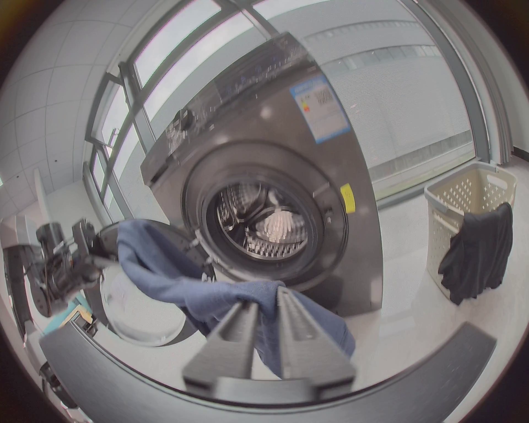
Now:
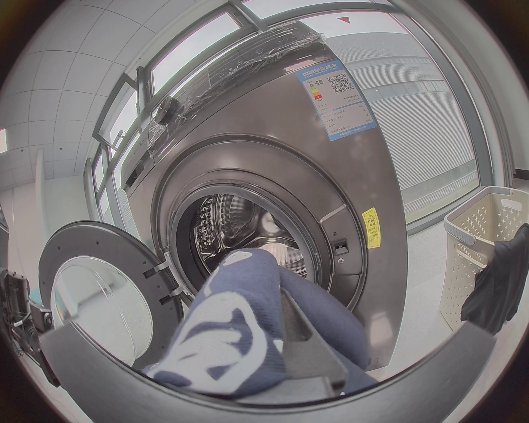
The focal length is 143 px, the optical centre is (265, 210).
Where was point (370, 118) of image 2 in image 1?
[345, 124]
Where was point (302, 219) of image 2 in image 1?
[300, 195]
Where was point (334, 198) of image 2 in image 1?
[320, 180]
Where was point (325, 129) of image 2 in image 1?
[312, 133]
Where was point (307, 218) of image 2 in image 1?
[304, 193]
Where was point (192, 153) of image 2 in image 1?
[213, 154]
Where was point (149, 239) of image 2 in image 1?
[180, 222]
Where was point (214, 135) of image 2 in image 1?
[230, 139]
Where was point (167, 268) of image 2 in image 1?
[199, 242]
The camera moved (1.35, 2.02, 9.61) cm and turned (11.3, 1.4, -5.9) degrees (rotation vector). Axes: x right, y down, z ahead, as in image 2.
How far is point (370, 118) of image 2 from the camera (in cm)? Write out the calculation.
Same point in image 1: (345, 124)
Lens distortion: too large to triangulate
Depth by eye ≈ 13.3 cm
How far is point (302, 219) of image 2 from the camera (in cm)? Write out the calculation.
Same point in image 1: (300, 195)
Lens distortion: small
Without the rotation = (300, 195) rotated by (-11.3, -1.4, 5.9) degrees = (296, 227)
Parallax in y = 227 − 219 = 8 px, too small to triangulate
Depth by eye ≈ 19.6 cm
